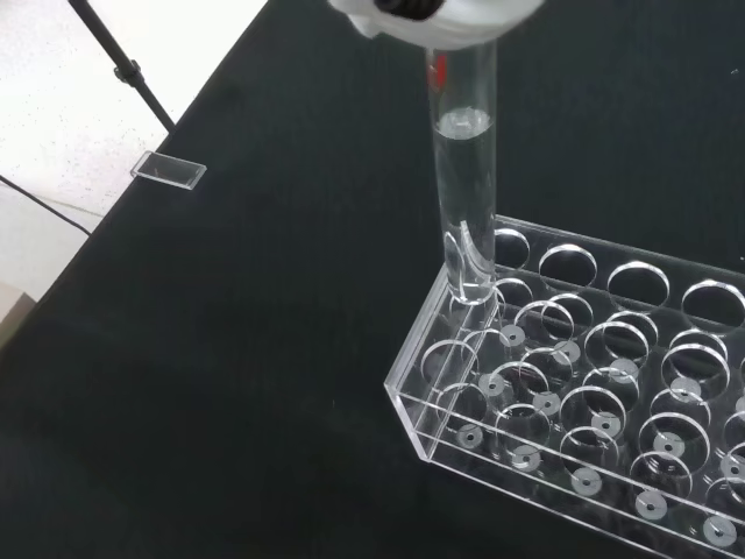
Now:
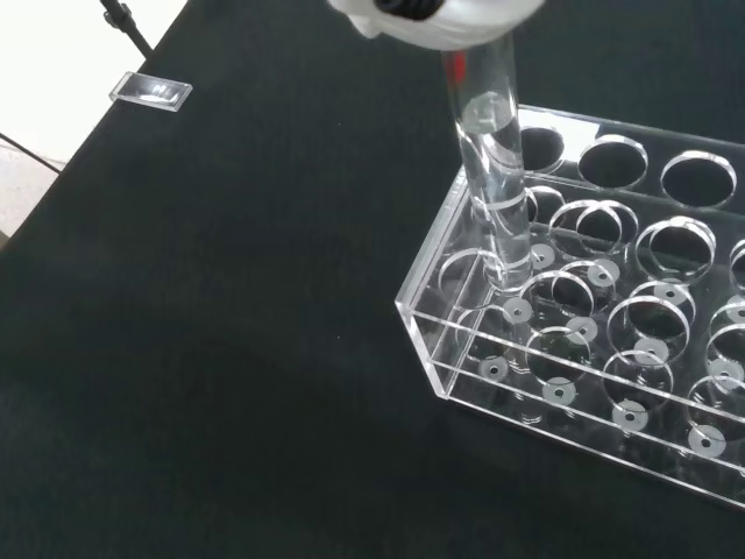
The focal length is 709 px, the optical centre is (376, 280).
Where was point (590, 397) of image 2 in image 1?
[553, 464]
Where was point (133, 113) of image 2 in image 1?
[151, 190]
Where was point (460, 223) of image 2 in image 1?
[439, 317]
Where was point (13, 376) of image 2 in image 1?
[38, 432]
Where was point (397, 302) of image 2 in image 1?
[385, 384]
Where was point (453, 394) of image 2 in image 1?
[434, 458]
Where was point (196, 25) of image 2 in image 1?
[210, 110]
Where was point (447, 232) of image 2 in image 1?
[428, 326]
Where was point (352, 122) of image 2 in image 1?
[349, 206]
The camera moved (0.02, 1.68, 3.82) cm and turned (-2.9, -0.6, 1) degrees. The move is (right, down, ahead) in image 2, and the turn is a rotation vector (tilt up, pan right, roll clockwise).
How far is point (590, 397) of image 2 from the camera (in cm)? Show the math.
In image 1: (553, 464)
Lens distortion: small
Corrected for the turn = (553, 464) rotated by (2.9, 0.6, -1) degrees = (562, 423)
Shift in x = 562 - 590 = -28 px
Pixels from centre = 562 - 376 = 186 px
Depth = (focal length * move right - pixels from centre * move ahead) / shift = (709 * 0.02 - 186 * 3.82) / (-28) = (14.18 - 710.52) / (-28) = -696.34 / (-28) = 24.9 cm
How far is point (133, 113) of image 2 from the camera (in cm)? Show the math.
In image 1: (151, 190)
Lens distortion: small
Corrected for the turn = (151, 190) rotated by (2.9, 0.6, -1) degrees = (156, 158)
Shift in y = 158 - 113 = 45 px
Pixels from centre = 158 - 280 = -122 px
Depth = (focal length * move down - pixels from centre * move ahead) / shift = (709 * 1.68 - (-122) * 3.82) / 45 = (1191.12 - (-466.04)) / 45 = 1657.16 / 45 = 36.8 cm
